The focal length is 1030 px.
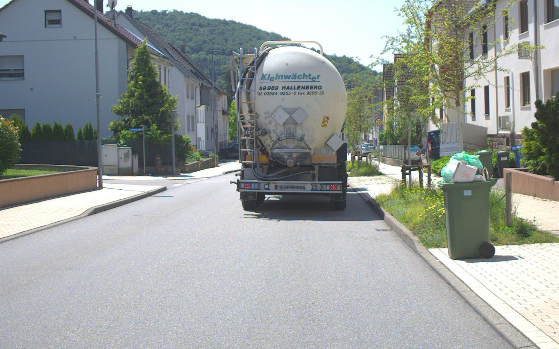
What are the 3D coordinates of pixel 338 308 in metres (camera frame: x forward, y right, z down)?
(9.83, 0.56, 1.27)

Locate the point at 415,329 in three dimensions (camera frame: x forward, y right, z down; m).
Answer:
(8.79, 1.16, 1.31)

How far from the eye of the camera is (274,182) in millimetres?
22090

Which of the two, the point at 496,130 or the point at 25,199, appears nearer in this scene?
the point at 25,199

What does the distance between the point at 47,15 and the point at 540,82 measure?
1165 inches

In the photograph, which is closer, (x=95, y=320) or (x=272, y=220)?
(x=95, y=320)

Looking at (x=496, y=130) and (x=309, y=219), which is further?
(x=496, y=130)

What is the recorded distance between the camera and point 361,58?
50.9m

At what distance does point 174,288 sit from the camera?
36.7 ft

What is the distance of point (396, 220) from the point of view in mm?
20789

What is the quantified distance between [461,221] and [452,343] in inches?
211

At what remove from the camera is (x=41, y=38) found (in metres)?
57.0

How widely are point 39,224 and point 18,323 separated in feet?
35.4

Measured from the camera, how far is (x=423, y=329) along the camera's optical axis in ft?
28.7

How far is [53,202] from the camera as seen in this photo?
25567mm

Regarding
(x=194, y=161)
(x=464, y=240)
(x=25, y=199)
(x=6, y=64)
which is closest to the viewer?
(x=464, y=240)

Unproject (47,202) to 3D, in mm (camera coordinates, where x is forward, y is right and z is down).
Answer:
(25530, -5770, 695)

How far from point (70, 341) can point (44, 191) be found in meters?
18.7

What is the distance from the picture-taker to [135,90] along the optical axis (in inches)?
2240

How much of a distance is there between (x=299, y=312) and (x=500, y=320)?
186cm

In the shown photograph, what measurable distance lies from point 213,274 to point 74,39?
4658 centimetres

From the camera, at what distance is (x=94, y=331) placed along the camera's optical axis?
8.61 metres

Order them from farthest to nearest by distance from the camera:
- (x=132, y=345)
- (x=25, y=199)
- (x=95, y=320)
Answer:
(x=25, y=199) → (x=95, y=320) → (x=132, y=345)
